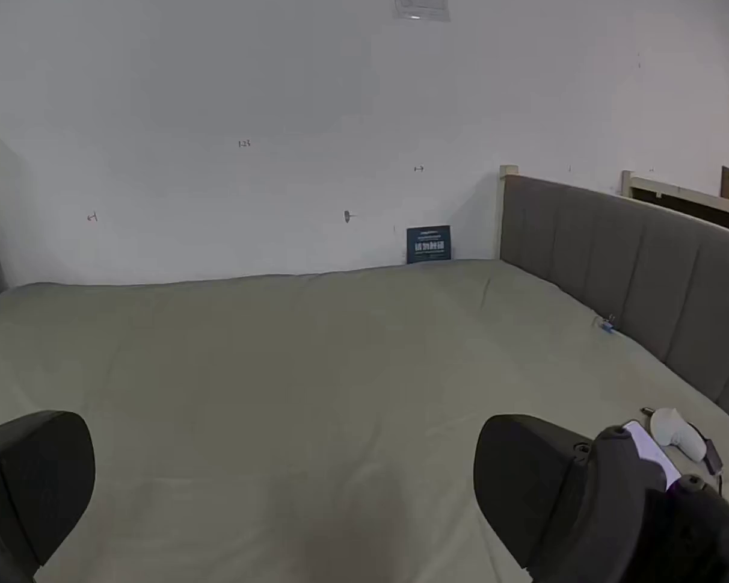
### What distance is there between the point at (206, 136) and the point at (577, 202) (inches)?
45.8 inches

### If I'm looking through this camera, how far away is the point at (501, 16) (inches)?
39.4 inches

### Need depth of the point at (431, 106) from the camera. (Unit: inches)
43.2 inches

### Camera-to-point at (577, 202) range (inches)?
32.0 inches

